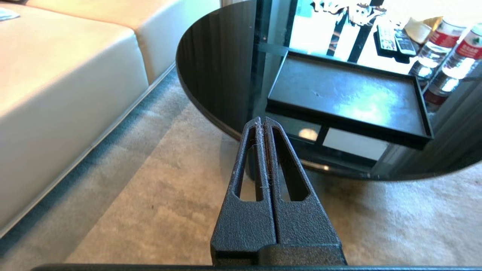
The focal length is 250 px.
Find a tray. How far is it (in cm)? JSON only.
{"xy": [362, 100], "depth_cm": 59.5}
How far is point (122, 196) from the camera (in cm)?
88.5
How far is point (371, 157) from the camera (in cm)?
48.5
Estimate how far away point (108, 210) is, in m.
0.849
